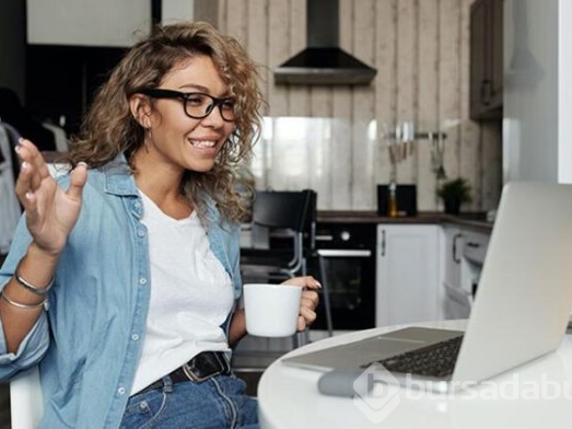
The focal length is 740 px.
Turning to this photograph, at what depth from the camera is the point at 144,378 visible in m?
1.07

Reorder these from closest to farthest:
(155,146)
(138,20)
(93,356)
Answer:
(93,356) < (155,146) < (138,20)

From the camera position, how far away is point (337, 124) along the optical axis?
16.0ft

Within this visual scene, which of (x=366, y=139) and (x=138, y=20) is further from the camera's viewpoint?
(x=366, y=139)

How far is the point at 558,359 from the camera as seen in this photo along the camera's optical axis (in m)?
0.97

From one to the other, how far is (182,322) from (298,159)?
379 cm

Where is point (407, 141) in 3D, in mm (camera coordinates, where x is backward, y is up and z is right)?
(-4845, 476, 794)

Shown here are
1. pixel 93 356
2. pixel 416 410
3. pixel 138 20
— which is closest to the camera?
pixel 416 410

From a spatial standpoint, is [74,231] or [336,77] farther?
[336,77]

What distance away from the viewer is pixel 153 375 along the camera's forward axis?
3.54ft

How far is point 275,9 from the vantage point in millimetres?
4867

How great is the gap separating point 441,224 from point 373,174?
0.80 m

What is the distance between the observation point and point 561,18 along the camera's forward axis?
1547 millimetres

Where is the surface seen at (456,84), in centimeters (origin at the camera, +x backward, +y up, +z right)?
(-487, 85, 112)

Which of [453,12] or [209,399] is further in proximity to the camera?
[453,12]

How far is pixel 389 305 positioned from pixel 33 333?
3429 millimetres

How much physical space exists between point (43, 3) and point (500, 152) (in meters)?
2.92

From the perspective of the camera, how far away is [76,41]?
4052 millimetres

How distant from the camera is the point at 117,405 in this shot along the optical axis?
3.36ft

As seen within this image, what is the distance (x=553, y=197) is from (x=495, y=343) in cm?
17

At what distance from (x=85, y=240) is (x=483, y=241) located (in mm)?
2505

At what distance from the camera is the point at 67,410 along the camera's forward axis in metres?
1.05

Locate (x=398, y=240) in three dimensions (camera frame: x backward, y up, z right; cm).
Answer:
(-422, -15, 64)
